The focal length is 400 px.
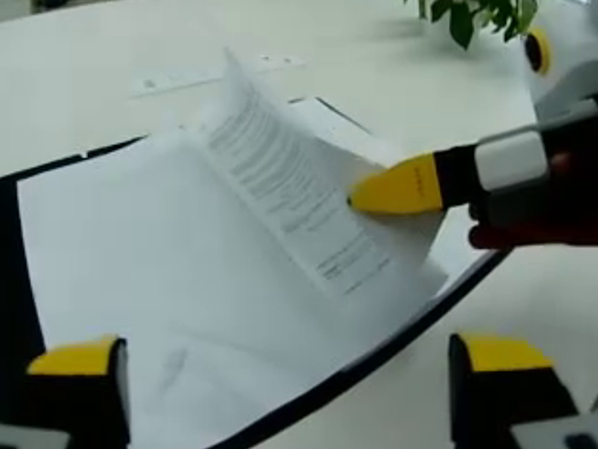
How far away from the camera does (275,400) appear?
0.22m

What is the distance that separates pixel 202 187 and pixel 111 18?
65.9 cm

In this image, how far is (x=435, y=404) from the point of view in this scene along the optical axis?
9.09 inches

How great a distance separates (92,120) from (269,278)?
11.91 inches

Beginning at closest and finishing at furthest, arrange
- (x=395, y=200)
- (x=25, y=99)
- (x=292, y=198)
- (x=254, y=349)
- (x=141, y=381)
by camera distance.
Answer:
(x=395, y=200)
(x=141, y=381)
(x=254, y=349)
(x=292, y=198)
(x=25, y=99)

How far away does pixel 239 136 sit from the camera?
39.6cm

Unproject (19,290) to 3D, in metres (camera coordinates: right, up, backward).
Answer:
(-0.204, -0.058, -0.244)

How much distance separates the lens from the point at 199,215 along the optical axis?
1.058 feet

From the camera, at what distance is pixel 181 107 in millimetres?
463

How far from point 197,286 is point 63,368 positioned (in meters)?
0.19

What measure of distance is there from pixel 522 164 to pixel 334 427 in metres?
0.17

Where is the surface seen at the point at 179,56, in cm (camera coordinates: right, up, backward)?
(-19.3, 26.8, -58.6)

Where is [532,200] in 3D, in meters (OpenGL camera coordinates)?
(0.111, 0.007, -0.168)

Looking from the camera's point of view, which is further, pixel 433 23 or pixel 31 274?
pixel 433 23

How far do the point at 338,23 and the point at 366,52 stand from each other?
199mm

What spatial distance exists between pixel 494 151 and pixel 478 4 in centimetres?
74.9

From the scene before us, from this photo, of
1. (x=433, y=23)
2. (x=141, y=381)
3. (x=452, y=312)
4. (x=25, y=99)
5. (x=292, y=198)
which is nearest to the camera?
(x=141, y=381)

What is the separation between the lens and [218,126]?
1.358 ft

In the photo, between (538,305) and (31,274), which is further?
(538,305)

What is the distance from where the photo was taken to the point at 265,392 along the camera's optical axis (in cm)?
22.1

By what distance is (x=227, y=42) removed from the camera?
2.137ft

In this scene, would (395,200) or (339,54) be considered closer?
(395,200)

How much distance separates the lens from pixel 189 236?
305 millimetres
